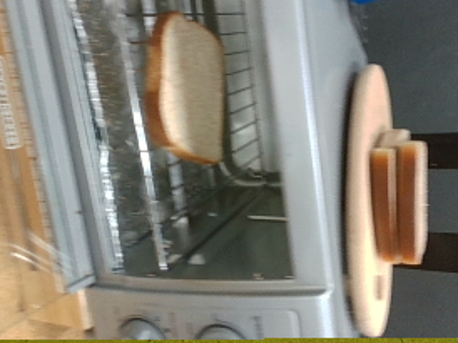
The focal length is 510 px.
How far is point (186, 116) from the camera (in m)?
0.371
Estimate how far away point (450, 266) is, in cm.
42.3
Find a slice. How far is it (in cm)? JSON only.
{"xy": [184, 66], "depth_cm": 37.2}
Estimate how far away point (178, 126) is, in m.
0.361
